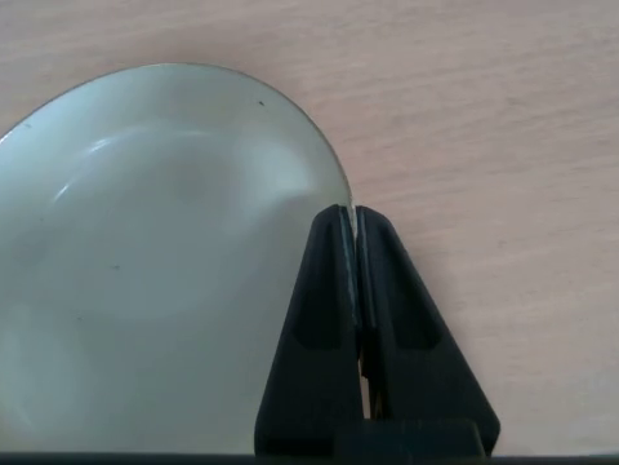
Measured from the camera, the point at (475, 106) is 5.7 inches away.
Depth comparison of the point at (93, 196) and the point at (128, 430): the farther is the point at (93, 196).
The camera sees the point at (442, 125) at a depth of 5.7 inches.
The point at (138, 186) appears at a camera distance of 6.2 inches.
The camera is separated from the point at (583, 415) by 4.3 inches.
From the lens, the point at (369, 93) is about 6.0 inches away.
